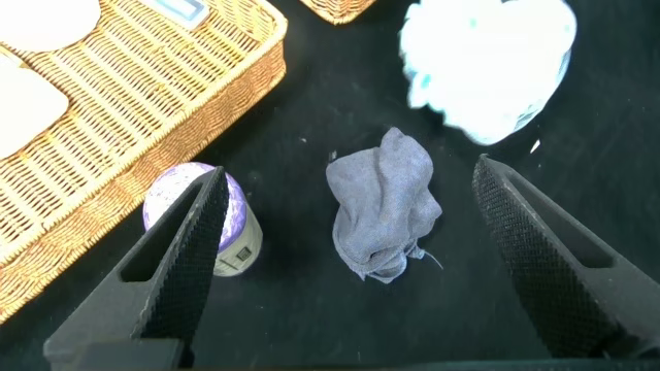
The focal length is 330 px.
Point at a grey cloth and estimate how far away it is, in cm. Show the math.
Location: (378, 178)
Edge pixels: (373, 148), (396, 276)
Apparent span = sqrt((396 - 373)^2 + (276 - 148)^2) = 130 px
Real span: about 11.7 cm
Distance from the camera = focal length * real span / apparent span = 330 * 11.7 / 130 = 29.7 cm
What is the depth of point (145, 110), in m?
0.337
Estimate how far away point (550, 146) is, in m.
0.375
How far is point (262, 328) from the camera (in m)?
0.282
